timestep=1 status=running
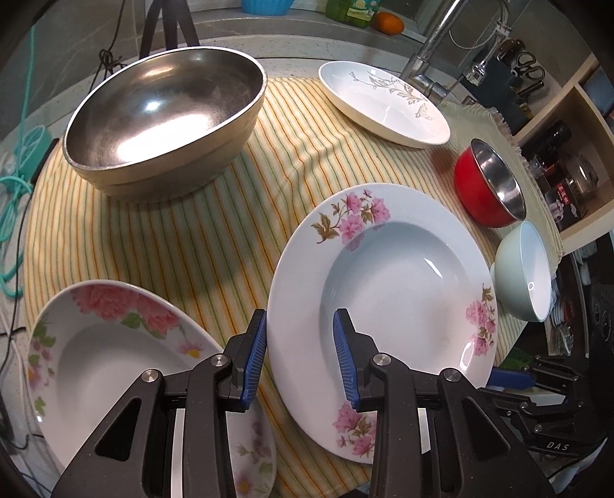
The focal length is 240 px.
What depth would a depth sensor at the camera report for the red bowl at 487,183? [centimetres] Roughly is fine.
~17 cm
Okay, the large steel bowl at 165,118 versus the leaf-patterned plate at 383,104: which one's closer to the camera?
The large steel bowl
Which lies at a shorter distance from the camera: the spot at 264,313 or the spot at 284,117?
The spot at 264,313
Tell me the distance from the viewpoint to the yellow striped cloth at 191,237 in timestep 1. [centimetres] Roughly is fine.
~15 cm
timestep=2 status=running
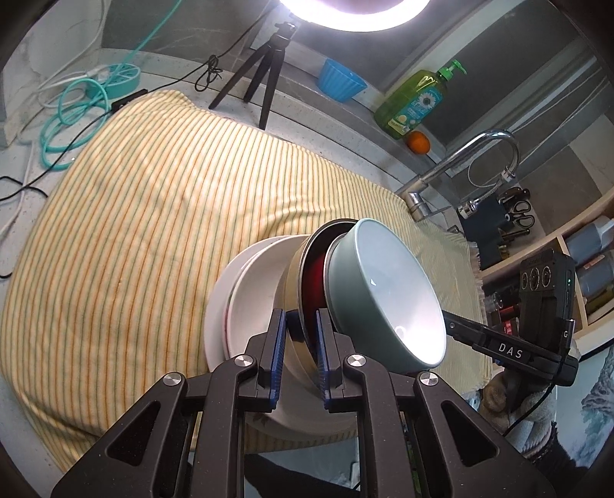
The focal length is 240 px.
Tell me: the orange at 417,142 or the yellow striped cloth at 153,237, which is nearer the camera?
The yellow striped cloth
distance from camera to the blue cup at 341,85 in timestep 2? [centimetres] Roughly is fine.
~40 cm
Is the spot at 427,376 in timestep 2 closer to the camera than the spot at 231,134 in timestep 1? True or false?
True
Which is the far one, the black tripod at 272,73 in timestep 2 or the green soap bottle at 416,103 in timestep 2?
The green soap bottle
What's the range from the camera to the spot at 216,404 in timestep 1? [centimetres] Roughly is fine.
~6 cm
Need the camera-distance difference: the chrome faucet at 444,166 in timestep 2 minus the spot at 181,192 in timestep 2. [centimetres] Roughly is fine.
~17 cm
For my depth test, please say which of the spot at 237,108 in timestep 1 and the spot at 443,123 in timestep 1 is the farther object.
The spot at 443,123 in timestep 1
